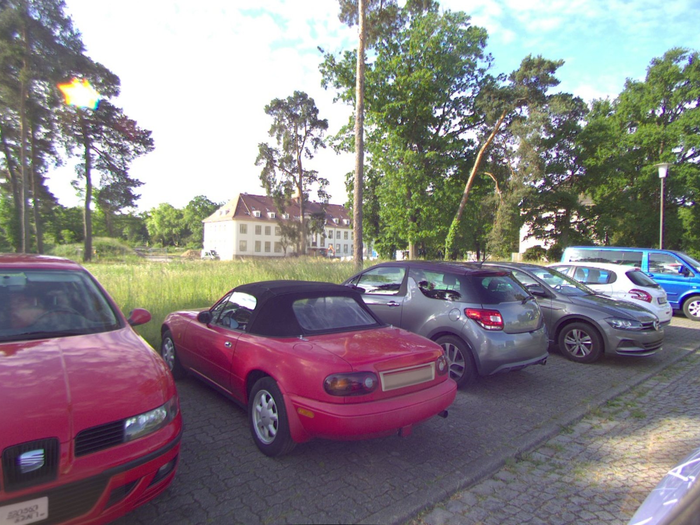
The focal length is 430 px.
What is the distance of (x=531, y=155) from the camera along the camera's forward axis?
39288 millimetres

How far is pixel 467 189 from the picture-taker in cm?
4253

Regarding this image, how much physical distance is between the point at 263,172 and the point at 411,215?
63.2 feet

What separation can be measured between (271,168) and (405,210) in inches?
719

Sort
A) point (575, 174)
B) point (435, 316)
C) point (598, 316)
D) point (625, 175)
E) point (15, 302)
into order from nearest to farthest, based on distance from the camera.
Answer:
1. point (15, 302)
2. point (435, 316)
3. point (598, 316)
4. point (575, 174)
5. point (625, 175)

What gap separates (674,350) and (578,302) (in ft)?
8.01

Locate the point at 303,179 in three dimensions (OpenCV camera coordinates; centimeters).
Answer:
(-608, -1046, 5660)

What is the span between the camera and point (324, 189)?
2209 inches

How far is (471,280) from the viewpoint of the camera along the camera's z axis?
17.6 feet

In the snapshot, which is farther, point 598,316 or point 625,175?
point 625,175

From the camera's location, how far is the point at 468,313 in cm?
513

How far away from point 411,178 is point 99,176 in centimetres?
3223

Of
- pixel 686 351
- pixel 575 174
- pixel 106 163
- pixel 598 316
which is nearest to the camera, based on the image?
pixel 598 316

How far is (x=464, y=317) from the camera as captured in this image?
16.7 feet

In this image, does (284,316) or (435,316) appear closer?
(284,316)

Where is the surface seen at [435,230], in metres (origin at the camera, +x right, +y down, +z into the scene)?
(8.71, -3.12, 44.68)

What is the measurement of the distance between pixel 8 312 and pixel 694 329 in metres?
12.9

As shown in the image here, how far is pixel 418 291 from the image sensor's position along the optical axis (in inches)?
223

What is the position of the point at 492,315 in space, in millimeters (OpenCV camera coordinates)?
(1617, 576, 4991)

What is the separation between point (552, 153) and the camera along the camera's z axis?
5492 cm

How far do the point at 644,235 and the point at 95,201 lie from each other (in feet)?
200

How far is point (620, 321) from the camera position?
6808 mm

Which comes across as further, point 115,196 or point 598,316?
point 115,196
